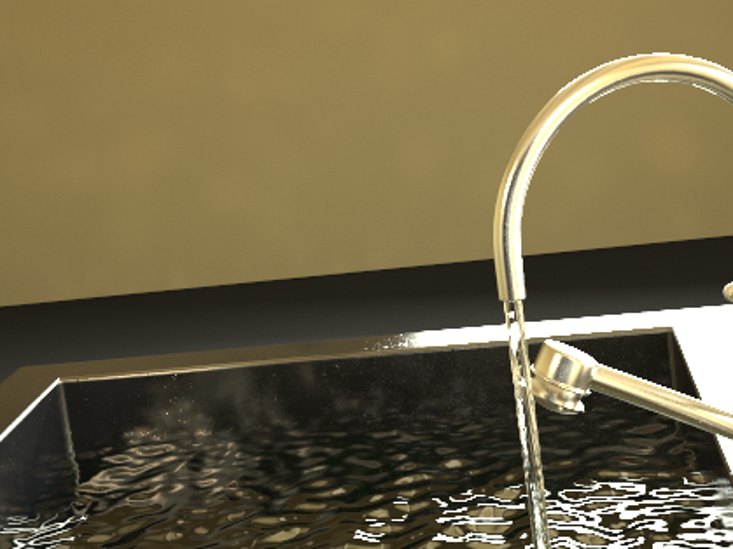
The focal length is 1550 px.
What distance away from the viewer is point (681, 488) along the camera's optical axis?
1923 millimetres

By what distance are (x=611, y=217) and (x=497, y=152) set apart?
0.52 m

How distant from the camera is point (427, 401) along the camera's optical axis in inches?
88.9

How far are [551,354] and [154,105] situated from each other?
17.6 ft

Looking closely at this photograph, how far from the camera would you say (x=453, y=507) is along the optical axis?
1931 mm

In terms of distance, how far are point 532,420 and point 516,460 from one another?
2.93ft

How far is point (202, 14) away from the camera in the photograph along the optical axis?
641cm

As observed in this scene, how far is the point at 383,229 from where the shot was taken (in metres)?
6.54

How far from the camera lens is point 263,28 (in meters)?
6.40

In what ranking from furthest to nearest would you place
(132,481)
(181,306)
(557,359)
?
1. (181,306)
2. (132,481)
3. (557,359)

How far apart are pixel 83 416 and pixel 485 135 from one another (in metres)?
4.27

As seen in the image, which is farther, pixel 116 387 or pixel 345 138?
pixel 345 138

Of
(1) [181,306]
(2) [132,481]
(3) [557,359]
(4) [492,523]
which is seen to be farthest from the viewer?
(1) [181,306]

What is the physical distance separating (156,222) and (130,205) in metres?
0.14

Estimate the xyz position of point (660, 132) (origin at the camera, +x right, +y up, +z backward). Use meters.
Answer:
(1.16, 0.57, -6.35)

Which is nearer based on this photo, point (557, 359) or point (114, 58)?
point (557, 359)

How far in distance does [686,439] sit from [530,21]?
14.4 feet

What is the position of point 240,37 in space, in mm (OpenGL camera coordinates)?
(-521, 988, -6415)

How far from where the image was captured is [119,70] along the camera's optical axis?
6493 millimetres

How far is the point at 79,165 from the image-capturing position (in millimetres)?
6596

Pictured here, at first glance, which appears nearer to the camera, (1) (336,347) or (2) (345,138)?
(1) (336,347)

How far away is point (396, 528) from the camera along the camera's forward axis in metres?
1.90

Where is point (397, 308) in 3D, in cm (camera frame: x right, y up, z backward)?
(11, -12, -584)
